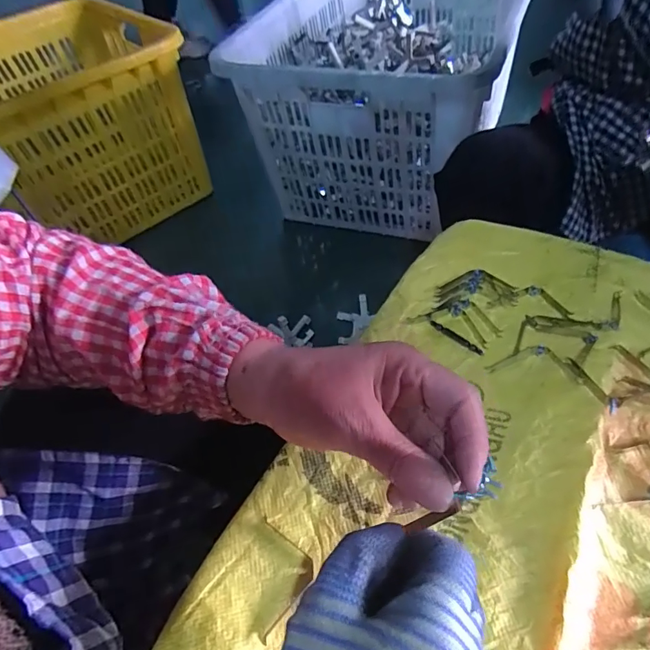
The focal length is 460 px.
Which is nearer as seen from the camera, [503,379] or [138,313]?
[138,313]

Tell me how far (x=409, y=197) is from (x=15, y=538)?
96.5 cm

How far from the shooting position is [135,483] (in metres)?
0.40

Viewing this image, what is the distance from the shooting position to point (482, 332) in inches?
16.88

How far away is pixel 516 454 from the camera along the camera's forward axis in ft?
1.10

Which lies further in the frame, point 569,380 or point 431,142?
point 431,142

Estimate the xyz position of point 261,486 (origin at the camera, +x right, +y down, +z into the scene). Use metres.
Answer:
(-0.047, 0.128, 0.351)

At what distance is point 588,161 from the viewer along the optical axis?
691 mm

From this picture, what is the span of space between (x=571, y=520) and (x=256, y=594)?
0.729 feet

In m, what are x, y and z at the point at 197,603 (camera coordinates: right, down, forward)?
(-0.084, 0.188, 0.299)

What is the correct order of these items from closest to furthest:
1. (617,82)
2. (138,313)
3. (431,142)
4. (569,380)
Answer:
(138,313) → (569,380) → (617,82) → (431,142)

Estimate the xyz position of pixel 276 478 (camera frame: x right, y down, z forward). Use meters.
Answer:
(-0.036, 0.123, 0.353)

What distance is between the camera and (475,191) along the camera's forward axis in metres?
0.63

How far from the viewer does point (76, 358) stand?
31.1cm

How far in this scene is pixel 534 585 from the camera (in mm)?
269

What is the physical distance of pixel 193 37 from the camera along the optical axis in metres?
1.91

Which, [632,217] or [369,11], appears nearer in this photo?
[632,217]

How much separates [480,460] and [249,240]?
112.6 cm

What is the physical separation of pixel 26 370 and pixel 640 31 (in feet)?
2.50

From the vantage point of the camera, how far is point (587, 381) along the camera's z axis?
34.8cm

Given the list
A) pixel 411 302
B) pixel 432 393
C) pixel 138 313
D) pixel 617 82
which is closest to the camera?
pixel 432 393

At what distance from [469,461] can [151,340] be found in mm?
198

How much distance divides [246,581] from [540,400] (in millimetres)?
266
